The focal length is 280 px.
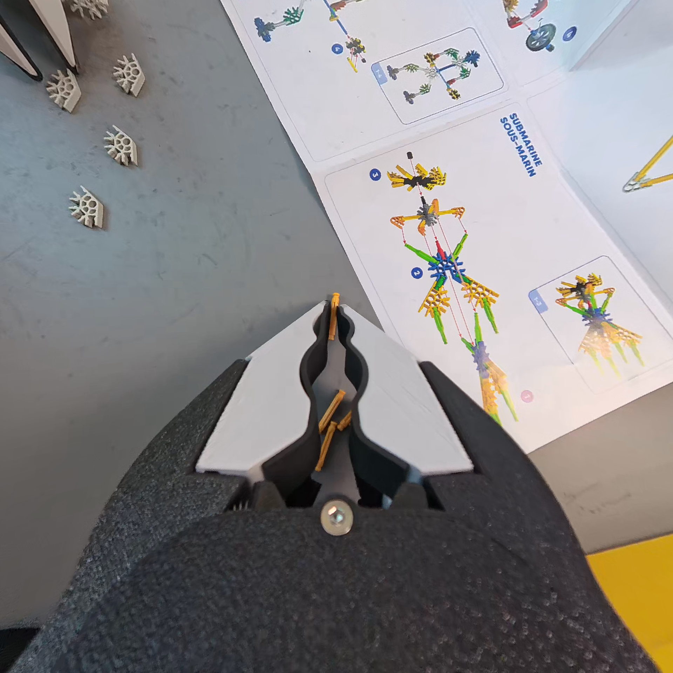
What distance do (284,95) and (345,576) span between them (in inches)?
8.61

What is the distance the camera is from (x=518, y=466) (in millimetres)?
65

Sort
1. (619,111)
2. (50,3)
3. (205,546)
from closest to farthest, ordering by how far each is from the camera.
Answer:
(205,546) → (50,3) → (619,111)

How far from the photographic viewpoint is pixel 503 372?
0.519 feet

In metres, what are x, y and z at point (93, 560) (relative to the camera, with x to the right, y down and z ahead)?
(-0.043, 0.039, 0.050)

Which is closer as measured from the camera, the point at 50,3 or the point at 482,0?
the point at 50,3

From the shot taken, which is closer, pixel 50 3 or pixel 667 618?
pixel 667 618

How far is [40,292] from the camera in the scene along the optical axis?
0.14 metres

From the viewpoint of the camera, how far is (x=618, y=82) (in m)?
0.16

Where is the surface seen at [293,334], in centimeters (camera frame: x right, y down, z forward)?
(-1.7, -0.1, 11.0)

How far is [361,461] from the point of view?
0.07 m

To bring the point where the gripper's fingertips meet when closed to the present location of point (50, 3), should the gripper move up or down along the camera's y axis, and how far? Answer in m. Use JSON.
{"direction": "up", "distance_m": 0.146}

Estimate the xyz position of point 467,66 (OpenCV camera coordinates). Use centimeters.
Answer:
(8.3, -17.0, 17.7)

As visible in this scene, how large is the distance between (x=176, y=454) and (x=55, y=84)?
0.21 meters

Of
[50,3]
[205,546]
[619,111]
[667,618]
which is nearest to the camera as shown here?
[205,546]

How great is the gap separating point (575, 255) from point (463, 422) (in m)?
0.16

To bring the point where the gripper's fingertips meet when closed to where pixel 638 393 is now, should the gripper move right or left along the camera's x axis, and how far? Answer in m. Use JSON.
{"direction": "right", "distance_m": 0.164}

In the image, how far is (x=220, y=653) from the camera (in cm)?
3.8

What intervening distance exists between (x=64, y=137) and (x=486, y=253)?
242mm

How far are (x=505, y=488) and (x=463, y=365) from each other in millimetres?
105

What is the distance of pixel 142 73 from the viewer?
0.516 ft

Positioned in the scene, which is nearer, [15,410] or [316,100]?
[15,410]

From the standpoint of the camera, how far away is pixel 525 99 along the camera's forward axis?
0.582 feet

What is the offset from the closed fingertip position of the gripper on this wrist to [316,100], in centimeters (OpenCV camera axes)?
(-1.2, -12.5, 1.5)

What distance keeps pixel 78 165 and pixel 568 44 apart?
0.30 m

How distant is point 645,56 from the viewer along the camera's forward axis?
0.15 metres

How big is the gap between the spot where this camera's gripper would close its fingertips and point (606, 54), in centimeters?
21.6
